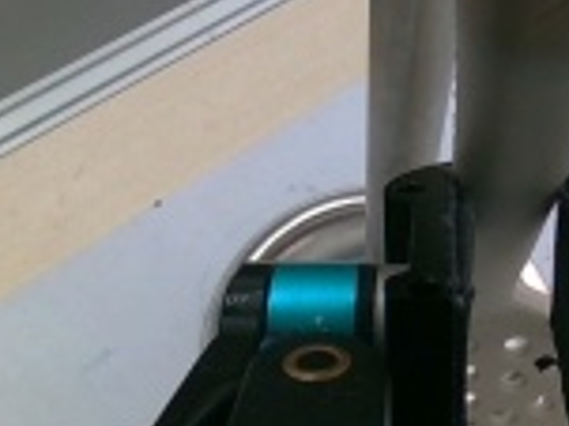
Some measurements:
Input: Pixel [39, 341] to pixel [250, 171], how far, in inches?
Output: 4.4
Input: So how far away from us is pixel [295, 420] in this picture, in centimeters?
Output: 6.4
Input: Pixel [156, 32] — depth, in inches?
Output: 49.8
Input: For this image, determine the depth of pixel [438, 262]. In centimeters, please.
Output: 8.3
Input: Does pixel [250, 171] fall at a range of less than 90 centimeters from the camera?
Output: Yes.
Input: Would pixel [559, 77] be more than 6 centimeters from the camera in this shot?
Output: Yes.
